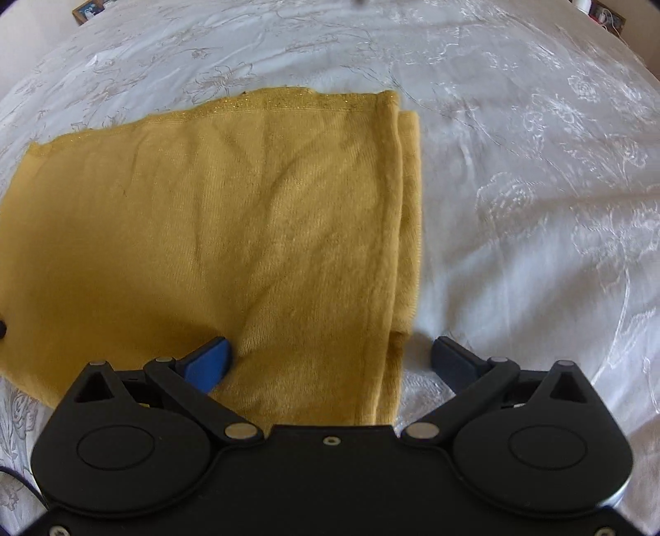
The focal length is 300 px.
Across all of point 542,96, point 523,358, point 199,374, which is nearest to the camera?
point 199,374

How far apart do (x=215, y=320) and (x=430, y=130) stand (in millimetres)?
177

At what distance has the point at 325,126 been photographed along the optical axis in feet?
0.612

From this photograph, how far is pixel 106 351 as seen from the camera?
0.128 m

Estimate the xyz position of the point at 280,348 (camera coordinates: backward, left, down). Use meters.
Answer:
(-0.128, 0.023, 0.035)

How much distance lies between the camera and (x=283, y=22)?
0.284m

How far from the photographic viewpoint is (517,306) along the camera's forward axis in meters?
0.134

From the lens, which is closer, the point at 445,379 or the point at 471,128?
the point at 445,379

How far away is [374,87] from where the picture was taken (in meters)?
0.210

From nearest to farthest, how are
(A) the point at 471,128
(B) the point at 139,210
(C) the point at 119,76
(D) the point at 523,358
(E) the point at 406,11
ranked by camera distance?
1. (D) the point at 523,358
2. (B) the point at 139,210
3. (A) the point at 471,128
4. (C) the point at 119,76
5. (E) the point at 406,11

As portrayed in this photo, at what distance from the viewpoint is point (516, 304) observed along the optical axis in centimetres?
13.5

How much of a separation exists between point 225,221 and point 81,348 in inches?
4.58

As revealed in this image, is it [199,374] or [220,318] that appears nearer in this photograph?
[199,374]

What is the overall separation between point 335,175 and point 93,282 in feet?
0.531

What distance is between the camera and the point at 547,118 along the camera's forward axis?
0.194m

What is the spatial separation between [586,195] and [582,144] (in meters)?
0.067

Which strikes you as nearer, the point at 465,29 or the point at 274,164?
the point at 274,164

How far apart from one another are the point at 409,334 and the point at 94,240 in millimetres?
203

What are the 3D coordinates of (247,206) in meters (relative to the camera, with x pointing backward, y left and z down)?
(-0.161, 0.047, -0.034)

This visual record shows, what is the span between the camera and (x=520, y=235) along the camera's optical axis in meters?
0.150

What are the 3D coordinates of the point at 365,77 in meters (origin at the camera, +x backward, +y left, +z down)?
(-0.216, -0.027, -0.156)

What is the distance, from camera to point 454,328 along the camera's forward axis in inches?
5.26

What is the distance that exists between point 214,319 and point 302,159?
4.10 inches
